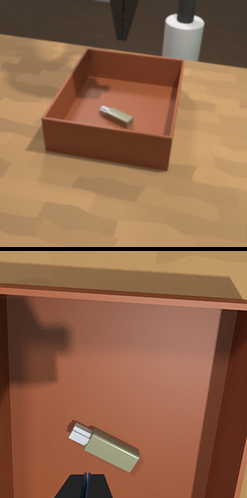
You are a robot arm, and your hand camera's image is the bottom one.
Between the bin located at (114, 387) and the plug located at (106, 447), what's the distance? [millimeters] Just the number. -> 48
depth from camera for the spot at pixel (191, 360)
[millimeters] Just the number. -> 242
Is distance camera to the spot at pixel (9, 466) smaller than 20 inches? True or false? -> True
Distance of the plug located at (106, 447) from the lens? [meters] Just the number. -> 0.250
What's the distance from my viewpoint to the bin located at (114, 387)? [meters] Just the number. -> 0.249
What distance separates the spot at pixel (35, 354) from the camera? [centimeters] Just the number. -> 24.2
